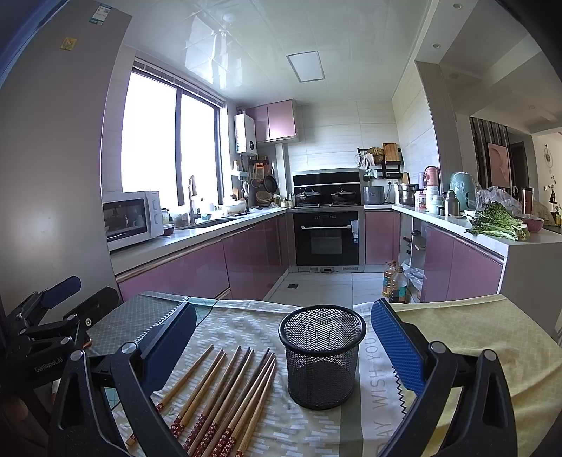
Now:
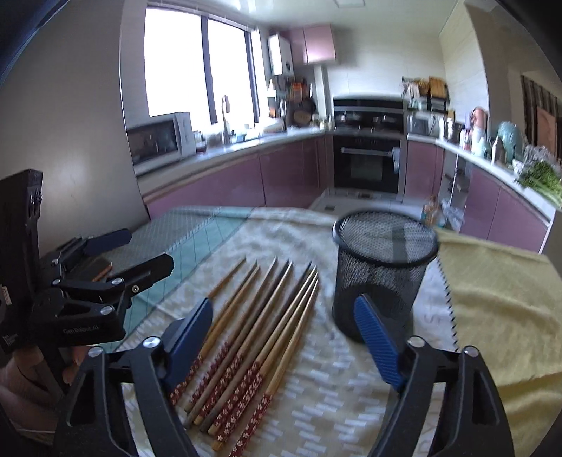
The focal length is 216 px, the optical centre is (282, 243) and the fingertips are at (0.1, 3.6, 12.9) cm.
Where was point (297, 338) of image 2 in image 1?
[260, 409]
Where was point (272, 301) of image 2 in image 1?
[237, 382]
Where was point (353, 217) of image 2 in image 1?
[296, 314]
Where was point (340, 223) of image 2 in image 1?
[285, 322]
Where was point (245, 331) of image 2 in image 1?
[217, 406]
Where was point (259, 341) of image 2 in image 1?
[229, 413]
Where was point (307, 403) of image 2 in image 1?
[273, 456]
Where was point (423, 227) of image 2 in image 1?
[354, 315]
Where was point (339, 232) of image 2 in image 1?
[283, 330]
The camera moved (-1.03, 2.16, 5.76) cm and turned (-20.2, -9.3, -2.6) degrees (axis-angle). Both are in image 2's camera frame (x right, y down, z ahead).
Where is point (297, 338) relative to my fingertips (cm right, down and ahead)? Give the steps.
Same point in image 1: (260, 409)
Lens distortion: too large to triangulate
Depth ≈ 18.8 cm
Right of the camera ≈ 1.4 cm
Down from the camera ≈ 8.9 cm
From the fingertips = (right, down, depth) - fingertips = (1.4, 8.9, 18.8) - (0.1, 3.6, 12.9) = (1.3, 5.3, 5.9) cm
Between the fingers? no
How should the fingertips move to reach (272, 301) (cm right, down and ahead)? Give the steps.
Same point in image 1: (237, 382)
Lens distortion: too large to triangulate
Depth ≈ 23.1 cm
Right of the camera ≈ -1.0 cm
Down from the camera ≈ 6.4 cm
From the fingertips = (right, down, depth) - fingertips = (-1.0, 6.4, 23.1) - (0.1, 3.6, 12.9) = (-1.1, 2.8, 10.2) cm
Between the fingers? no
